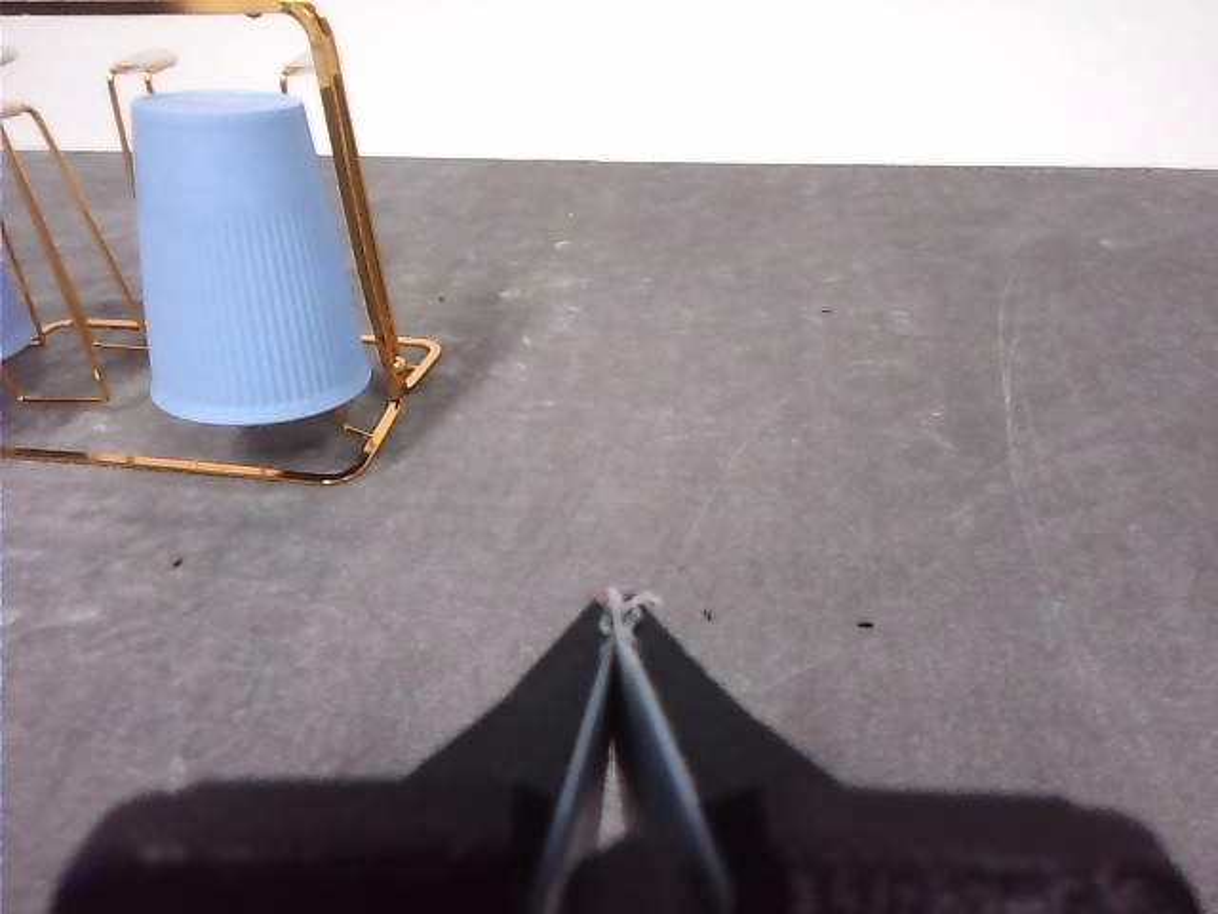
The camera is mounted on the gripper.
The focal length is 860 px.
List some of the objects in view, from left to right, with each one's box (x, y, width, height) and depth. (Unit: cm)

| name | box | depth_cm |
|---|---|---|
| gold metal cup rack | [0, 0, 442, 486] | 41.3 |
| blue plastic cup | [0, 263, 36, 97] | 37.8 |
| blue plastic cup | [133, 89, 238, 336] | 30.4 |

